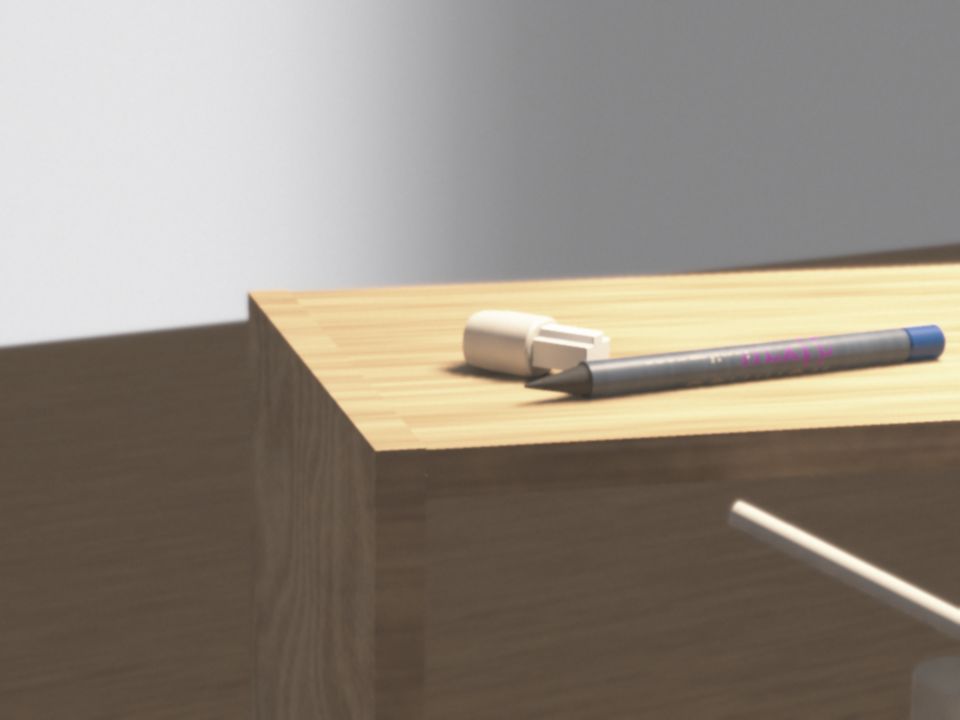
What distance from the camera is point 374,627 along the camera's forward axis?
55.0 cm

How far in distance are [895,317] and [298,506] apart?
17.2 centimetres

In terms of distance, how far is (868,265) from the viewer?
6.28 metres

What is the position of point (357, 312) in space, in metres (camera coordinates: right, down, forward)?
(-0.033, -0.013, 0.675)

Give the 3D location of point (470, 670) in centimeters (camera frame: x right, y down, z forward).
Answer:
(-1.3, 43.0, 346.2)

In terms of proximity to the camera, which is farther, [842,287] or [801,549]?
[842,287]

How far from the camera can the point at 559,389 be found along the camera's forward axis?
583 mm

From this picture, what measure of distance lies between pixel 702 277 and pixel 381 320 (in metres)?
0.11

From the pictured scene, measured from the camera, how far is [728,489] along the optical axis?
14.233ft

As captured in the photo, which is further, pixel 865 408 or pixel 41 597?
pixel 41 597

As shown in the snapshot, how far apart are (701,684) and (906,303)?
277.1 cm

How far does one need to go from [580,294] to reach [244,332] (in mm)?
4787

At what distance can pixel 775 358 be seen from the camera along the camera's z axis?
606mm

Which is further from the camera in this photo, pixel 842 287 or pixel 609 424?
pixel 842 287

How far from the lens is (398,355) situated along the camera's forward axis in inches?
24.71

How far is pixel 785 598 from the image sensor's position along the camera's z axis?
3.78 metres

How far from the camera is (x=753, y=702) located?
11.024 ft

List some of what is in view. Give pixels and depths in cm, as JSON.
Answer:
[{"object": "plug", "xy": [528, 344], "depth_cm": 60.1}]
